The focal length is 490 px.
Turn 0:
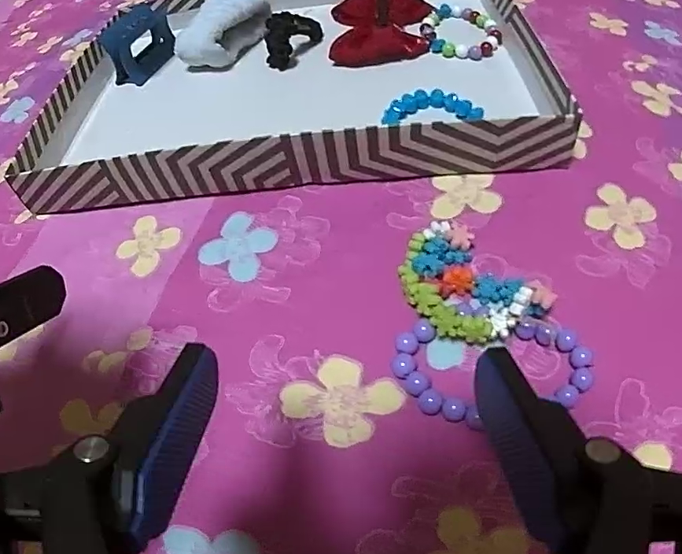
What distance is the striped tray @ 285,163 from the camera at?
22.9 cm.
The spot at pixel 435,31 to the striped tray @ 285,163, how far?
18.5 cm.
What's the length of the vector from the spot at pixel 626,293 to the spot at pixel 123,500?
20.4 cm.
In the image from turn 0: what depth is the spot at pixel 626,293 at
18.8 cm.
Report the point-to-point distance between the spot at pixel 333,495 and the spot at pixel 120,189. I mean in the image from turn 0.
19.1 cm.
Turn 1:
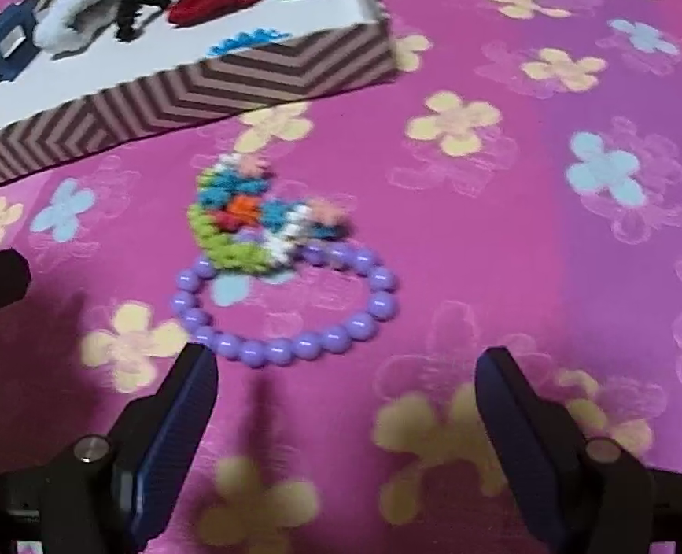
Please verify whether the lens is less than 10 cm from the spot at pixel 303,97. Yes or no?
No.
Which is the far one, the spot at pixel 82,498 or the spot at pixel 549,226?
The spot at pixel 549,226.
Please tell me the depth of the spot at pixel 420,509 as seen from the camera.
12.6 cm.
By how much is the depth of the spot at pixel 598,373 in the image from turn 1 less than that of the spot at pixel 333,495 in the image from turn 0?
2.7 cm.
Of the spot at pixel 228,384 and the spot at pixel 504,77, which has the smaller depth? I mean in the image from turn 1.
The spot at pixel 228,384.
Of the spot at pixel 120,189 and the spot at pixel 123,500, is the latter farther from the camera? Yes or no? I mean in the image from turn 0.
No.
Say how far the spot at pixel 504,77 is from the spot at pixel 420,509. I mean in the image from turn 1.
19.2 cm.
